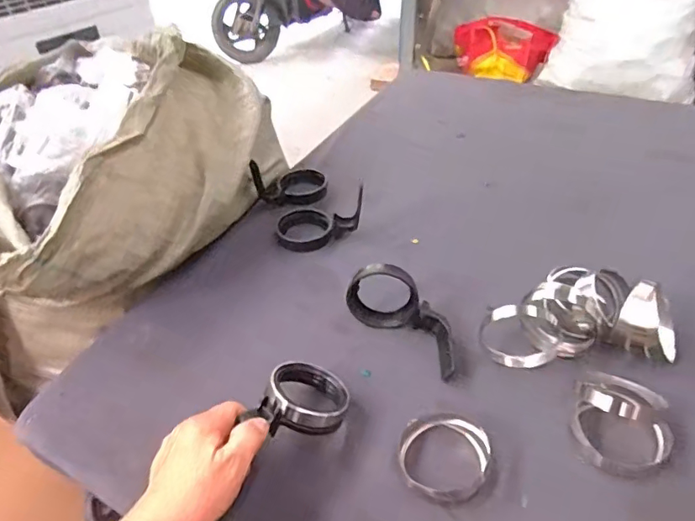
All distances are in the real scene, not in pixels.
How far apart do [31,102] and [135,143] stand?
27.0cm

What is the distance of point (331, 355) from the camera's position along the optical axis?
19.88 inches

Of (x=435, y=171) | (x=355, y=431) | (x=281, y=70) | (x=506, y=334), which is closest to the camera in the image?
(x=355, y=431)

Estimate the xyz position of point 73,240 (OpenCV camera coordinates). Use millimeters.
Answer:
(-261, -19, 471)

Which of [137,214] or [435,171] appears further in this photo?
[435,171]

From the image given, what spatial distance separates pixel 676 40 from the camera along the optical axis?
1.807 meters

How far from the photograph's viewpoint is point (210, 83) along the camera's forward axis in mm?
688

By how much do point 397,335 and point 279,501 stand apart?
20.3cm

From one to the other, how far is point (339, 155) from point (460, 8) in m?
1.883

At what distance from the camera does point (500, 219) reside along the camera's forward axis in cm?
67.7

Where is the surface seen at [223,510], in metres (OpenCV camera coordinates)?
(-0.082, 0.167, 0.333)

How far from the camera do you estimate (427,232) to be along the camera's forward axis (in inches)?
25.75

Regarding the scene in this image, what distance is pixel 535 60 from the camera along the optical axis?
2141mm

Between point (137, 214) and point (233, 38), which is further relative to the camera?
point (233, 38)

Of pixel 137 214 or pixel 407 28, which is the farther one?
pixel 407 28

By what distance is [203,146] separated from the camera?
59.4 cm

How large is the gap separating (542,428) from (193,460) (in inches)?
11.09

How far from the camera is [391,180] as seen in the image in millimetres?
747

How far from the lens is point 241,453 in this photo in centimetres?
34.7

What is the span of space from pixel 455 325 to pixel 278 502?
0.234m

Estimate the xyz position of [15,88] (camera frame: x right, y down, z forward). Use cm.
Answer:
(-45.4, -23.5, 67.4)

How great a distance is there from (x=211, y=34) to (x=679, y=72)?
191.4cm

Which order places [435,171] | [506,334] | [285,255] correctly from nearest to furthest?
[506,334], [285,255], [435,171]
